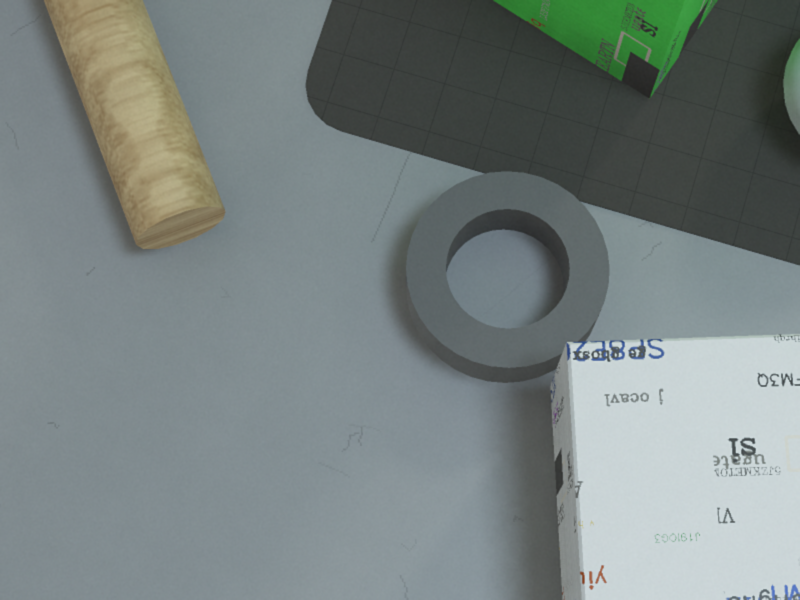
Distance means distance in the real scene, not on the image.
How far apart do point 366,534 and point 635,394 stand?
8.8 centimetres

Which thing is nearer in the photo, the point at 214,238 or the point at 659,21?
the point at 659,21

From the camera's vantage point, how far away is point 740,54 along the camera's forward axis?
20.11 inches

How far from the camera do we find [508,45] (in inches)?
20.15

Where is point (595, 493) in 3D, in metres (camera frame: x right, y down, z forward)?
(0.045, 0.045, 0.428)

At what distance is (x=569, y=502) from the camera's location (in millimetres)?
444

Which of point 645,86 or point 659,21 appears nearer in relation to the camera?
point 659,21

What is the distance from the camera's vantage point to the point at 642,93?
0.507 metres

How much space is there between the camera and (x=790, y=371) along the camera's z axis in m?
0.435

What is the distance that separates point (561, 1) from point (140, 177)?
12.0cm

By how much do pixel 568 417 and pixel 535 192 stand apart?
7.1cm

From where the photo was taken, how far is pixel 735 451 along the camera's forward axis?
1.411 feet

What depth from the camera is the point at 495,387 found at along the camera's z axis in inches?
19.24

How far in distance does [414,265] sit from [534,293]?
0.123 feet

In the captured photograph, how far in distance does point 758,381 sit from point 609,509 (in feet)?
0.154

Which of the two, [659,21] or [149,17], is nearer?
[659,21]

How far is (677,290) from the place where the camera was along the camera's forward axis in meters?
0.495

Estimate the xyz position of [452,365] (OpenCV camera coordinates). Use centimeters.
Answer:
(1.4, 1.7, 48.7)

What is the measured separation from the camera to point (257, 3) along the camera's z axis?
0.516 m

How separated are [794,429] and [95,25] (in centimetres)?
20.8

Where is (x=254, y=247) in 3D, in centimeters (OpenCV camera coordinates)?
(-3.9, -1.4, 49.8)
